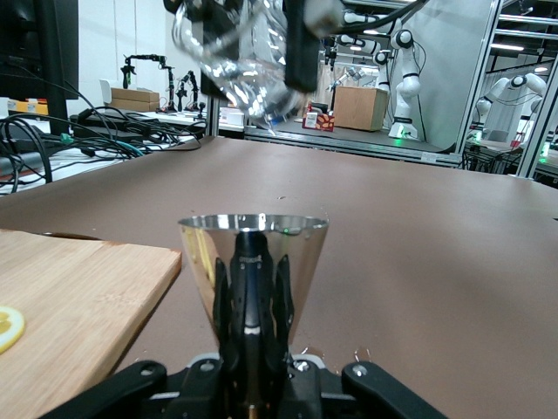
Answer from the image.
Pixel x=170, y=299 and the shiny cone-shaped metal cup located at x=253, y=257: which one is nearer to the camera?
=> The shiny cone-shaped metal cup located at x=253, y=257
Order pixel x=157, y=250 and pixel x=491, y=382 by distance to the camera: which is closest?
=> Pixel x=491, y=382
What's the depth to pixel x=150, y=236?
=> 38.9 cm
